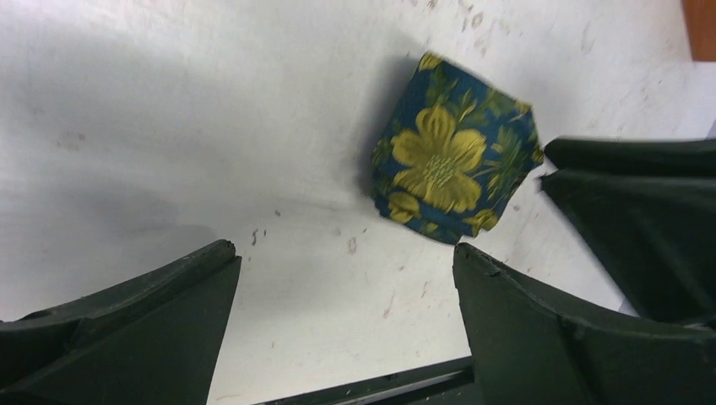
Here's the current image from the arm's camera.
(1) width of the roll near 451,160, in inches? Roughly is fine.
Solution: Somewhere near 3in.
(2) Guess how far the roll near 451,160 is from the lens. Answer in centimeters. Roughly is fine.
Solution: 17cm.
